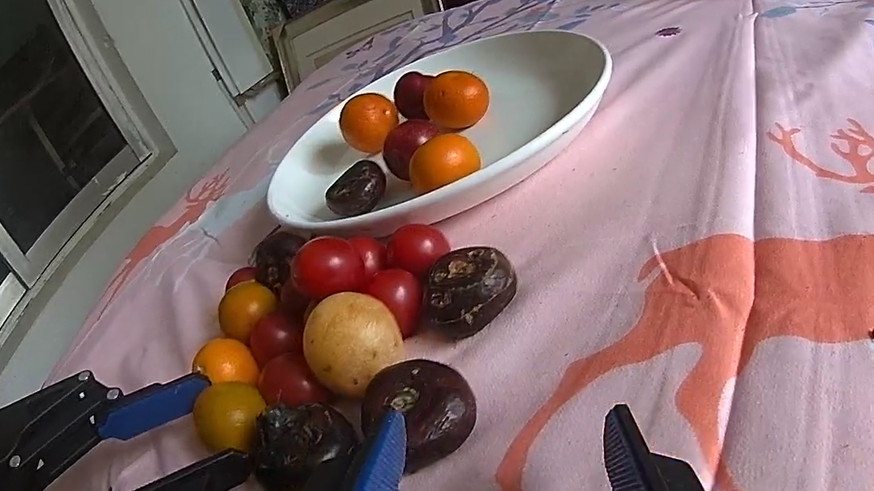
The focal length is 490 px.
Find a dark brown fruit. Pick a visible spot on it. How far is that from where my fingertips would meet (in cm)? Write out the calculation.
Where the fingertips would meet: at (510, 428), depth ≈ 12.9 cm
Dark brown fruit: at (470, 284), depth ≈ 19.4 cm
Ahead = object depth − fingertip depth = 19.4 − 12.9 = 6.5 cm
Right of the fingertips ≈ -1.6 cm
Down from the fingertips ≈ -4.0 cm
Straight-line distance = √(ahead² + right² + down²) = √(6.5² + (-1.6)² + (-4.0)²) = 7.8 cm
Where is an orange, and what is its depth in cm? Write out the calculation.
Location: (447, 158)
Edges: (410, 174), (474, 145)
Size in the image = √((474 − 410)² + (174 − 145)²) = 70 px
True size ≈ 3.8 cm
Depth = focal length × true size ÷ size in the image = 490 × 3.8 ÷ 70 = 26.6 cm
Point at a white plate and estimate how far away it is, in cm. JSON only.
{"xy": [544, 79], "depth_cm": 34.9}
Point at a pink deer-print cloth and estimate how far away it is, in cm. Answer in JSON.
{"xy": [850, 273], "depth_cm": 15.4}
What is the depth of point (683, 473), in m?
0.089
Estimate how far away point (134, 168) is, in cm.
115.7
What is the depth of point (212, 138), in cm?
133.2
